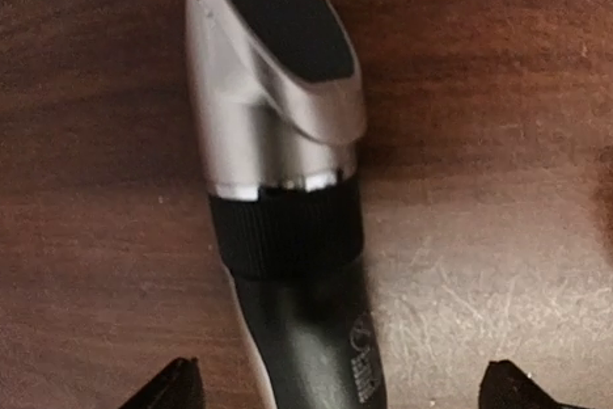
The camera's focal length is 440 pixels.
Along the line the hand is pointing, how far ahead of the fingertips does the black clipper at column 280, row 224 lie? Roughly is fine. ~2 cm
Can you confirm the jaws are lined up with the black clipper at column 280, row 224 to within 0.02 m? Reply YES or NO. NO
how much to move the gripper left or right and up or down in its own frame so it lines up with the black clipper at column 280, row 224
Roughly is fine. left 1 cm, then up 3 cm
